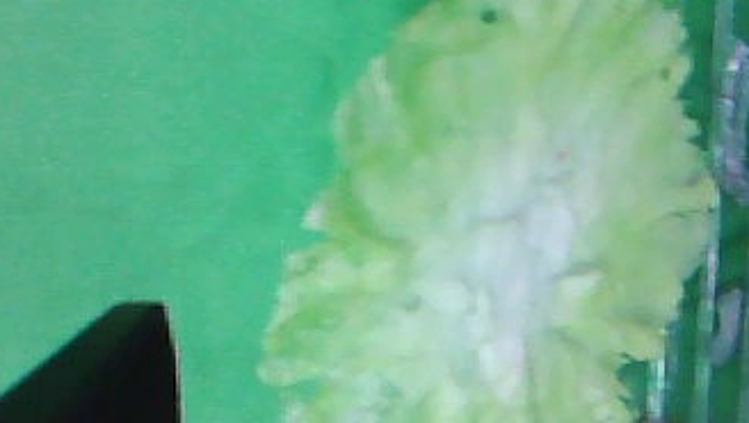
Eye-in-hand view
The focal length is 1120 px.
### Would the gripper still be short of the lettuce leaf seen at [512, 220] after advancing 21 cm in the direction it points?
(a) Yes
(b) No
b

